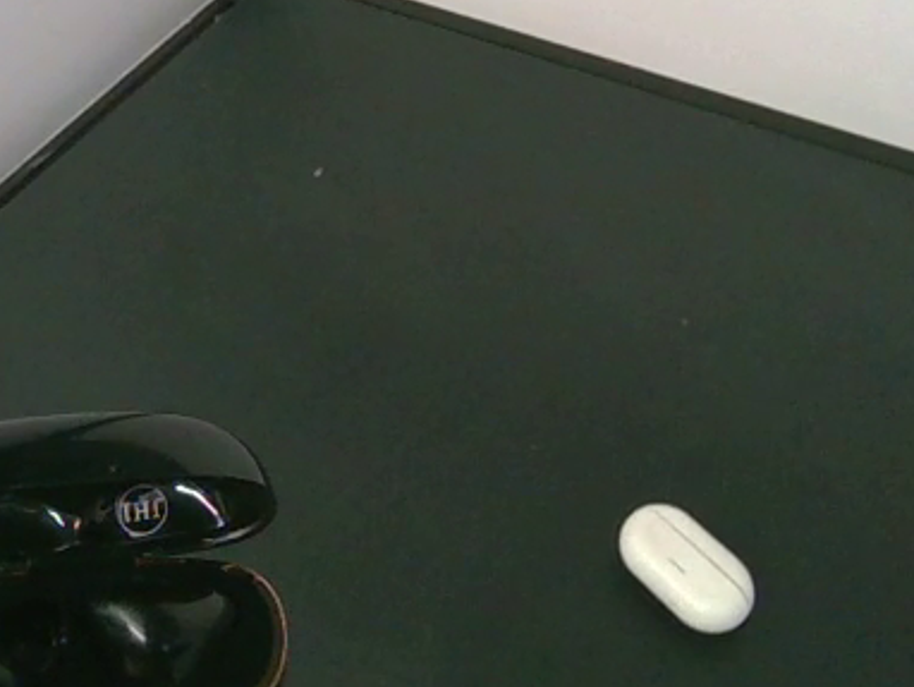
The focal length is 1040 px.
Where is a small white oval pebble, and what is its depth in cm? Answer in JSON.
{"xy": [683, 566], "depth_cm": 48.4}
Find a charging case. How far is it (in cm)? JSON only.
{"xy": [99, 642], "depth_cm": 13.2}
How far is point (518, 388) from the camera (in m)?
0.588
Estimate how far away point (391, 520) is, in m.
0.544
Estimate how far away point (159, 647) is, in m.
0.132
